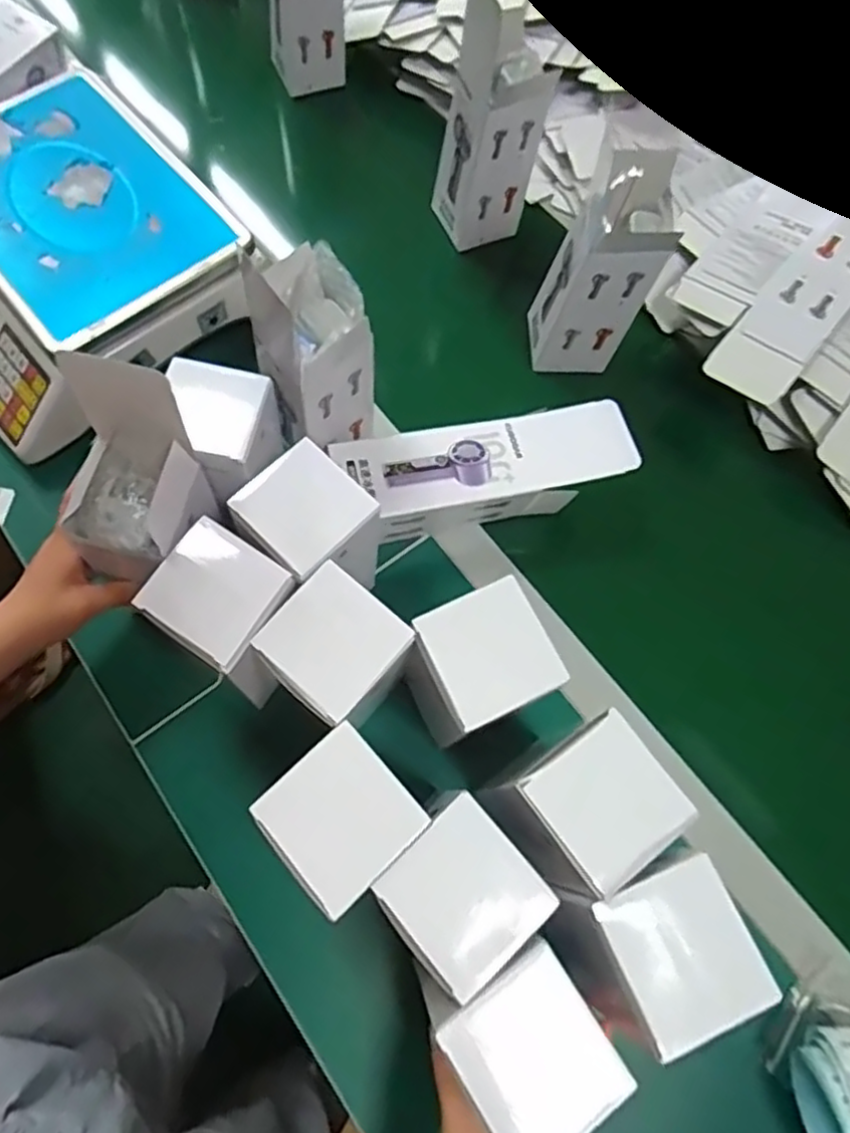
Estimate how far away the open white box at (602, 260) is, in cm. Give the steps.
Opposite edges: (665, 146), (557, 374)
Real size ≈ 22.5 cm
Apparent size = √((665 − 557)² + (374 − 146)²) = 252 px
Focal length ≈ 680 px
Distance = focal length × real size / apparent size = 680 × 22.5 / 252 = 60.7 cm
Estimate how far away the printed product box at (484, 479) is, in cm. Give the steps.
Opposite edges: (365, 491), (638, 448)
Real size ≈ 23.6 cm
Apparent size = √((638 − 365)² + (491 − 448)²) = 276 px
Distance = focal length × real size / apparent size = 680 × 23.6 / 276 = 58.1 cm
